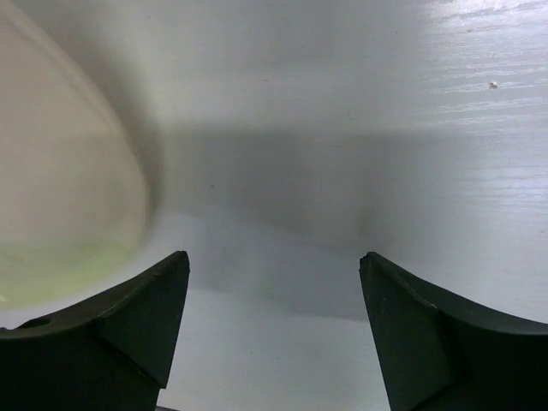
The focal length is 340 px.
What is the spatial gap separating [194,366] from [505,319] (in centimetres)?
21.0

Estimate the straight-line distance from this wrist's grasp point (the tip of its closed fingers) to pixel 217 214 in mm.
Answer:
38

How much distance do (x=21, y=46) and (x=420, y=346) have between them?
0.199 meters

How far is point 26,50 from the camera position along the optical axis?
0.495ft

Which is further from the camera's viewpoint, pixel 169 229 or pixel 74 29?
pixel 169 229

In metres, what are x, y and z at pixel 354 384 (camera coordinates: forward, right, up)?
(0.198, 0.044, -0.103)

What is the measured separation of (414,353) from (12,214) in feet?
0.773

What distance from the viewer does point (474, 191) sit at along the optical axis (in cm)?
12.9

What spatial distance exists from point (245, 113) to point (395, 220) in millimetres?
77

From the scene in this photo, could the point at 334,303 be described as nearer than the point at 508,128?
No

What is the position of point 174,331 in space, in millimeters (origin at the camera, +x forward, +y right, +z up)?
(127, -40, -46)

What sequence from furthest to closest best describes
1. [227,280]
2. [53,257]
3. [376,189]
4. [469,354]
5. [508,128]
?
[53,257] > [227,280] > [376,189] > [508,128] > [469,354]

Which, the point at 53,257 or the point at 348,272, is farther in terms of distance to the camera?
the point at 53,257

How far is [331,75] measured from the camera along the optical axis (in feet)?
0.405

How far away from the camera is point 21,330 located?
0.068m

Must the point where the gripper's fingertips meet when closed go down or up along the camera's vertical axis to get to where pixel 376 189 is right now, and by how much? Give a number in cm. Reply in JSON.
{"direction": "up", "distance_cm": 3.0}

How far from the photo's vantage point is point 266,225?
16.2cm

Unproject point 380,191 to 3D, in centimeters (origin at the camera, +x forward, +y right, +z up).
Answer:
(13.9, 4.1, 0.8)

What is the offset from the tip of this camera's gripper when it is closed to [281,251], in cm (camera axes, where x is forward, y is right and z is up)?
(1.8, 0.3, 0.1)

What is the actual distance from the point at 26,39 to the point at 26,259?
14.6cm

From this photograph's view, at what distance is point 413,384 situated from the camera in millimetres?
94

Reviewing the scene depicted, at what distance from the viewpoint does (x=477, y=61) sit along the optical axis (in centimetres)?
11.0

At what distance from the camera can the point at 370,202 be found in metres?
0.143

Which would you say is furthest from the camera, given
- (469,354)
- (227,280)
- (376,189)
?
(227,280)

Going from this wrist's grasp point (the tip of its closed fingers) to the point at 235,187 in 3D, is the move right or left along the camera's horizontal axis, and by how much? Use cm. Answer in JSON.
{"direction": "left", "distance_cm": 1.8}

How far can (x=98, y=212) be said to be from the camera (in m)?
0.187

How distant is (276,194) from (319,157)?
0.087 ft
